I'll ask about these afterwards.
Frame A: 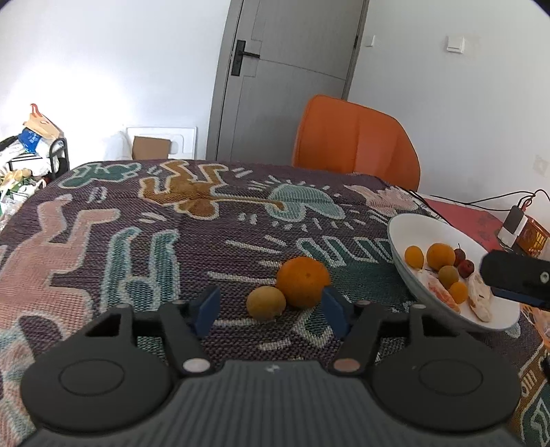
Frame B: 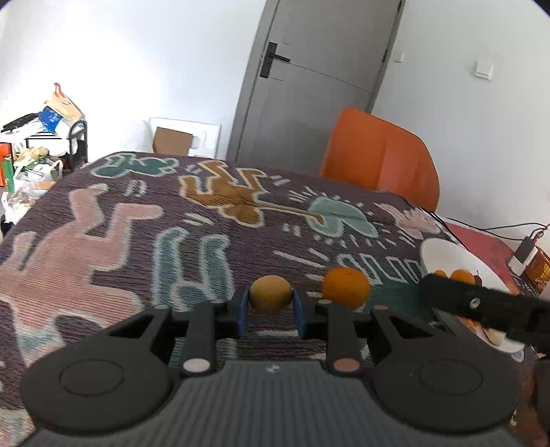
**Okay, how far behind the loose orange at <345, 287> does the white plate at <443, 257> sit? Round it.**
11 cm

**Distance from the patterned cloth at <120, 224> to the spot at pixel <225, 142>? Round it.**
144 cm

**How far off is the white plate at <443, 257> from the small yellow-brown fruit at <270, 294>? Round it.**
30 cm

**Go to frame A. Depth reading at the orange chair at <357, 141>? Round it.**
76 cm

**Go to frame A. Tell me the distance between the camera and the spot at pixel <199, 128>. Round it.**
147 cm

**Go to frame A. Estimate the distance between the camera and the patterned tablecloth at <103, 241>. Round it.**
21 cm

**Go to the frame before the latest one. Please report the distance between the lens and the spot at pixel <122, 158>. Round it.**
124 cm

